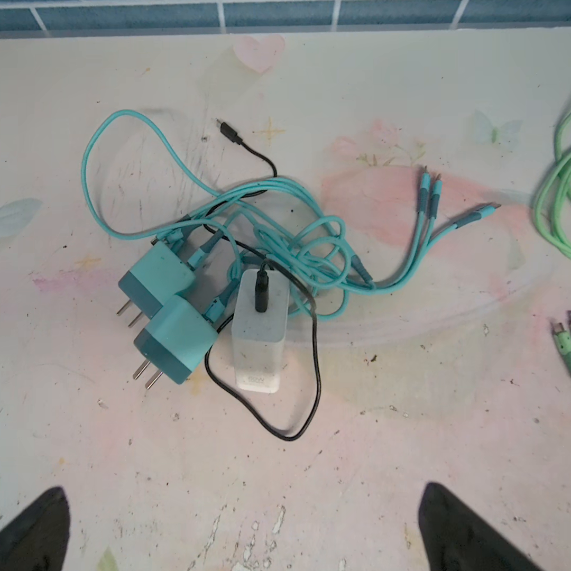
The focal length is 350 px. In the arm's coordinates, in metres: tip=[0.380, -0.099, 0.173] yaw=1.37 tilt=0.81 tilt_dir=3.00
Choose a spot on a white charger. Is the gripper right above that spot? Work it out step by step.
White charger: pixel (258, 341)
Going straight down, the gripper lands at: (252, 457)
Gap right in the picture ≈ 0.006 m
Gap up in the picture ≈ 0.060 m
Picture right, in the arm's axes = (cos(yaw), sin(yaw)) = (cos(1.37), sin(1.37)) = (0.199, 0.980)
Picture up, in the arm's axes = (-sin(yaw), cos(yaw)) = (-0.980, 0.199)
Move = gap right × picture right + gap up × picture up = 0.006 × (0.199, 0.980) + 0.060 × (-0.980, 0.199) = (-0.058, 0.018) m
New position = tip + move = (0.380, -0.099) + (-0.058, 0.018) = (0.322, -0.081) m
Length of the move = √((-0.058)² + 0.018²) = 0.061 m
Lined up (within 0.02 m)? 0.061 ≥ 0.02, so no
